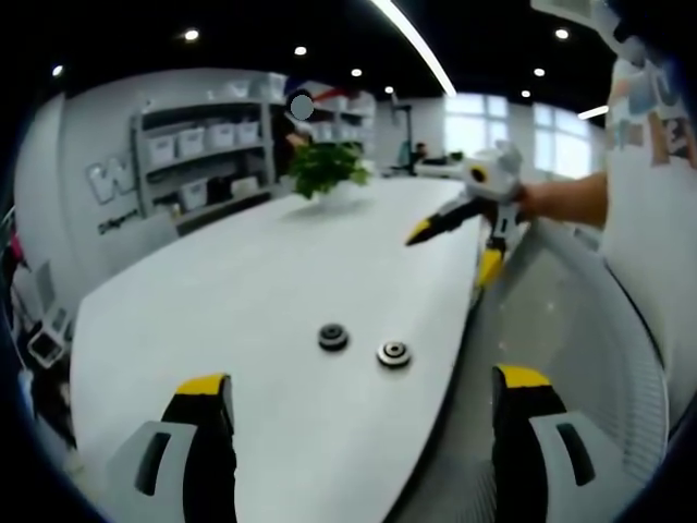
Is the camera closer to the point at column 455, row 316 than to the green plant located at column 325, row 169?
Yes

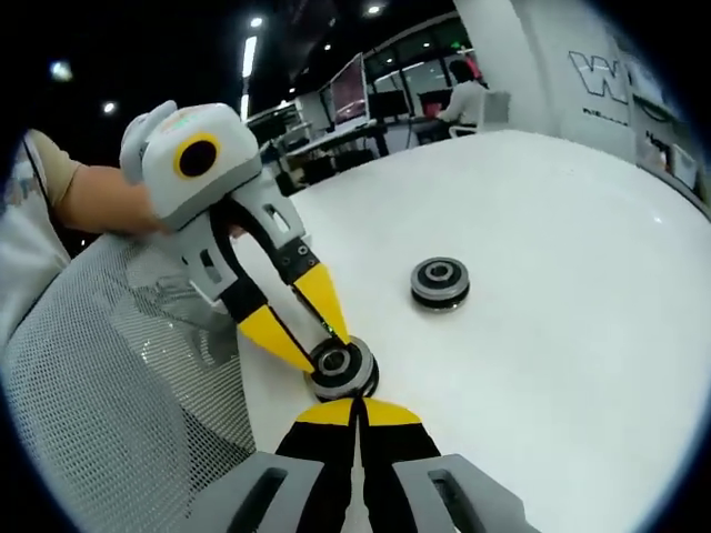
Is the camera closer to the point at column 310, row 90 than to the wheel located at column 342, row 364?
No

